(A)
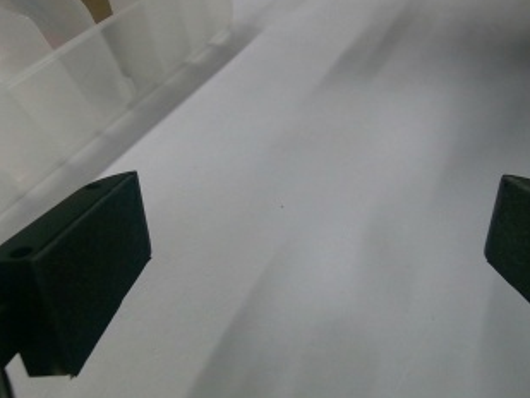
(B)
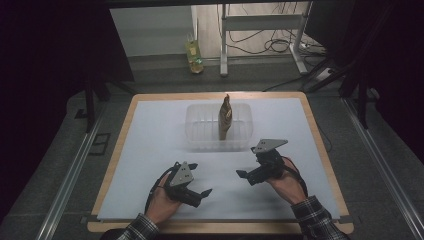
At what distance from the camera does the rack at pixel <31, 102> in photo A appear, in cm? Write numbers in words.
seventeen centimetres

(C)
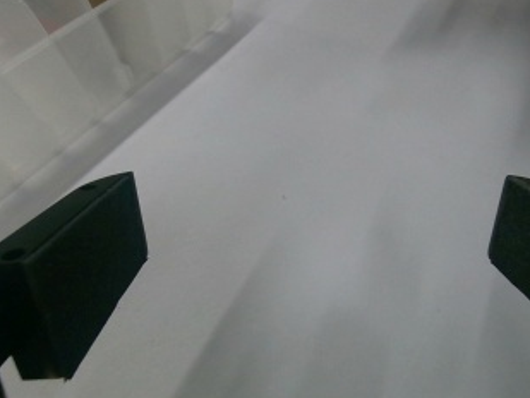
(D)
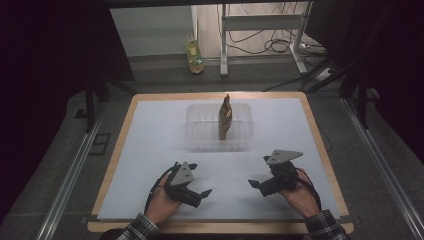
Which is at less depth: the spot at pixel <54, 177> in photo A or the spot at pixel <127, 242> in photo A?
the spot at pixel <127, 242> in photo A

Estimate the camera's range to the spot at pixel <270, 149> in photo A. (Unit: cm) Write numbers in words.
nineteen centimetres

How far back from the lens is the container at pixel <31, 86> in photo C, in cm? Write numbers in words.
sixteen centimetres

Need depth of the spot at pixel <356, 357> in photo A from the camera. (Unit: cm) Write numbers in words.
twelve centimetres

